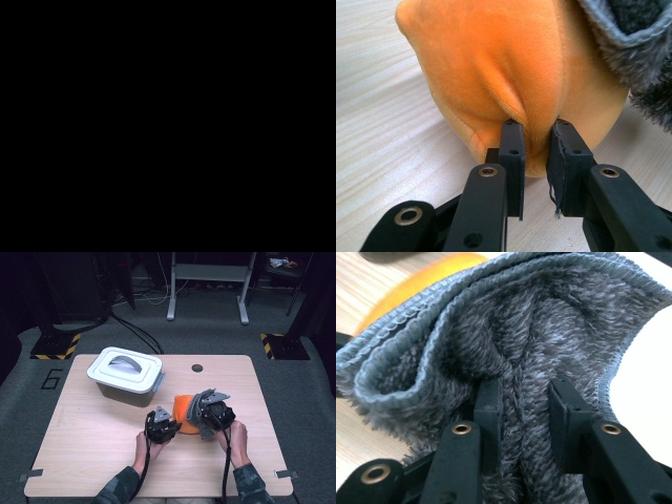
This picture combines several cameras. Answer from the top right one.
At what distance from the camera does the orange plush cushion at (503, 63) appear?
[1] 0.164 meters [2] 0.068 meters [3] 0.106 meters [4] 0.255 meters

[3] 0.106 meters

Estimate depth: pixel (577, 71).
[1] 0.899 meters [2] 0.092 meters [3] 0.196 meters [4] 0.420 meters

[2] 0.092 meters

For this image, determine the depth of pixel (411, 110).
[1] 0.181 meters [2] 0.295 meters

[1] 0.181 meters

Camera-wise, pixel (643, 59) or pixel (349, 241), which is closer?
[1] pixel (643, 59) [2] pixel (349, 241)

[1] pixel (643, 59)

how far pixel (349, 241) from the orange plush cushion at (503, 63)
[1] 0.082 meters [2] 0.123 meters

[2] 0.123 meters

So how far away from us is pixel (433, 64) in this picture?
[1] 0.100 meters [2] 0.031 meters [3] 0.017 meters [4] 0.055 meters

[1] 0.100 meters

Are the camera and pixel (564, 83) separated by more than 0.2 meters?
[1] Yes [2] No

[2] No

